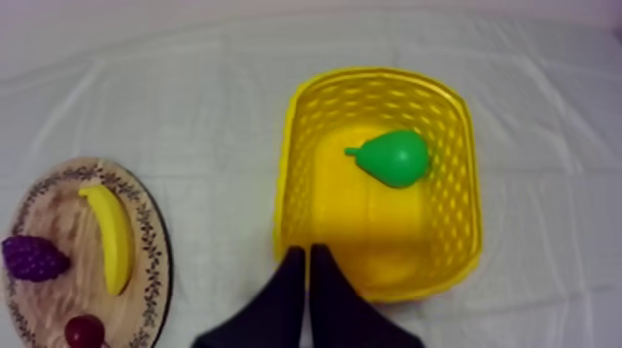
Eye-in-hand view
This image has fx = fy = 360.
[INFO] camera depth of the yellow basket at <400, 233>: 0.389 m.
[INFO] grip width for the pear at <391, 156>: 0.070 m.
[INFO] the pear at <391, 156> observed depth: 0.373 m.
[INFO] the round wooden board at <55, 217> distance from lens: 0.398 m.
